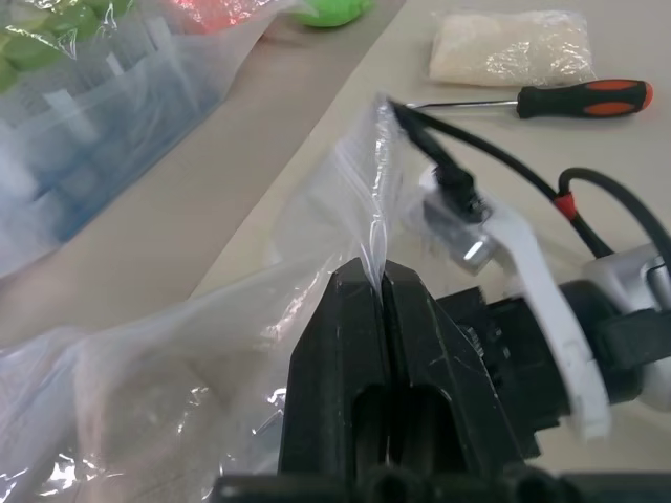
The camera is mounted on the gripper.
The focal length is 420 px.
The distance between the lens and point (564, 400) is 12.8 centimeters.
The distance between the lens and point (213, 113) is 39.3 centimeters.
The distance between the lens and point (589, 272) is 15.7 centimeters.
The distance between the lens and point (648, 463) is 16.0 centimeters.
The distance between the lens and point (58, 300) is 28.2 centimeters.
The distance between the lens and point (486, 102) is 32.4 centimeters.
